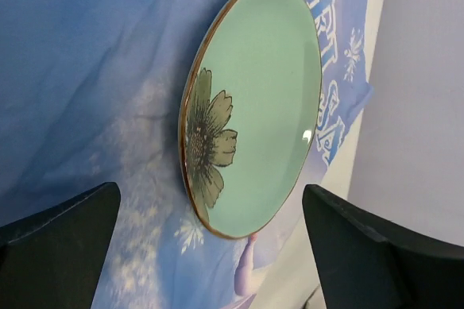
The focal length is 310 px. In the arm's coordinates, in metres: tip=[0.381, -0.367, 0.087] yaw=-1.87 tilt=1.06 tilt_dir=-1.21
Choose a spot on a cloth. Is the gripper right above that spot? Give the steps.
Cloth: at (85, 44)
Going straight down, the gripper lands at: (140, 167)
Error right in the picture ≈ -0.025 m
Error up in the picture ≈ 0.067 m
Picture right, in the arm's axes = (cos(yaw), sin(yaw)) = (cos(-1.87), sin(-1.87)) = (-0.295, -0.956)
Picture up, in the arm's axes = (-sin(yaw), cos(yaw)) = (0.956, -0.295)
Move = error right × picture right + error up × picture up = -0.025 × (-0.295, -0.956) + 0.067 × (0.956, -0.295) = (0.071, 0.004) m
Goal = tip + move = (0.381, -0.367) + (0.071, 0.004) = (0.452, -0.363) m
Distance to move = √(0.071² + 0.004²) = 0.071 m
Lined up (within 0.02 m)? 0.071 ≥ 0.02, so no
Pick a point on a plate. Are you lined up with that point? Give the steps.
Plate: at (251, 101)
Going straight down, the gripper lands at: (140, 167)
Error right in the picture ≈ 0.111 m
Error up in the picture ≈ 0.025 m
Picture right, in the arm's axes = (cos(yaw), sin(yaw)) = (cos(-1.87), sin(-1.87)) = (-0.295, -0.956)
Picture up, in the arm's axes = (-sin(yaw), cos(yaw)) = (0.956, -0.295)
Move = error right × picture right + error up × picture up = 0.111 × (-0.295, -0.956) + 0.025 × (0.956, -0.295) = (-0.009, -0.113) m
Goal = tip + move = (0.381, -0.367) + (-0.009, -0.113) = (0.372, -0.480) m
Distance to move = √((-0.009)² + (-0.113)²) = 0.113 m
Lined up (within 0.02 m)? 0.113 ≥ 0.02, so no
